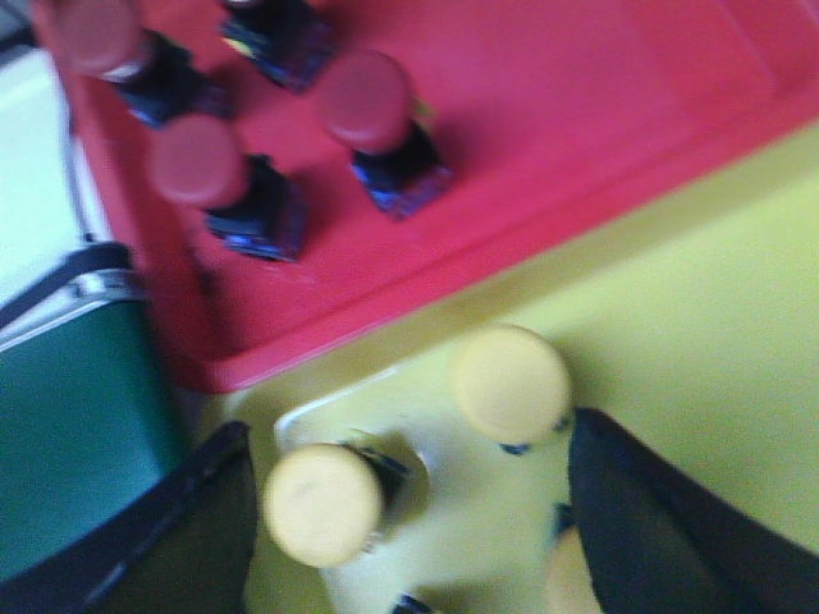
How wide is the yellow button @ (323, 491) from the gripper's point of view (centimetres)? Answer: Roughly 3.9 centimetres
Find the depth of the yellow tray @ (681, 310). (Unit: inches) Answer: Roughly 10.9 inches
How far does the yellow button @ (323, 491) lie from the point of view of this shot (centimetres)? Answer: Roughly 20.7 centimetres
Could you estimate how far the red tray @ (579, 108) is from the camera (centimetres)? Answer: Roughly 30.3 centimetres
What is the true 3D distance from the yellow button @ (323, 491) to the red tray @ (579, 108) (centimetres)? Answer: Roughly 21.1 centimetres
